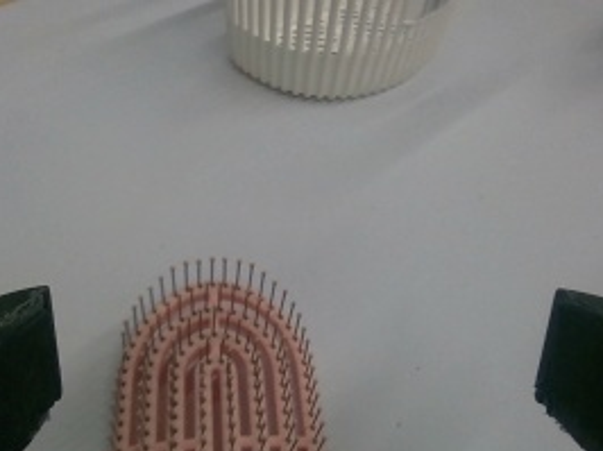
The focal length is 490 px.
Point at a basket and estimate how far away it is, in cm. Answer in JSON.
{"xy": [334, 46], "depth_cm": 26.3}
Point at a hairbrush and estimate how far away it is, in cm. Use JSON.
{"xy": [221, 420], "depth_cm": 17.5}
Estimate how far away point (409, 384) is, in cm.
19.6
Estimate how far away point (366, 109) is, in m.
0.292
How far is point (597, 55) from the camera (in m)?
0.337
